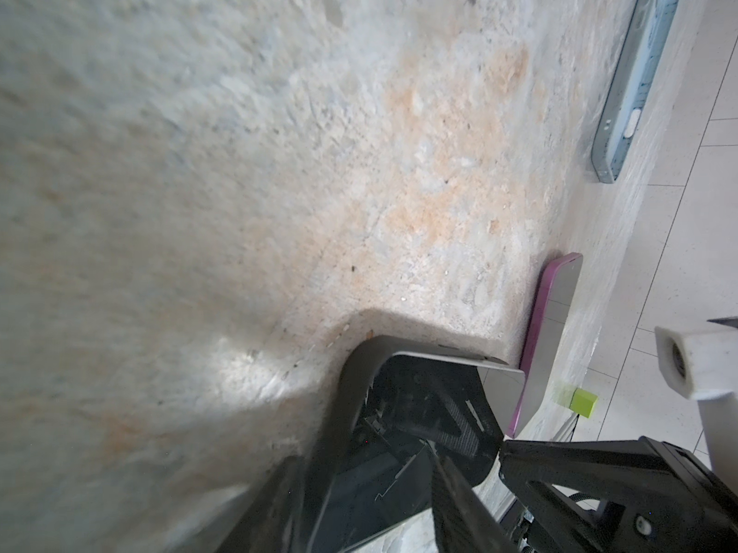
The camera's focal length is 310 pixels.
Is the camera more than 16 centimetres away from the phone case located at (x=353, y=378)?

Nope

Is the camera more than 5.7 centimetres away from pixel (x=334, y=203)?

Yep

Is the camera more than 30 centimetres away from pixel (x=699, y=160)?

Yep

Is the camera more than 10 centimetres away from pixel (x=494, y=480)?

Yep

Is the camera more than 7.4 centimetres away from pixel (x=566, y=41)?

Yep

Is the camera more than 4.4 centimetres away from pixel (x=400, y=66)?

Yep

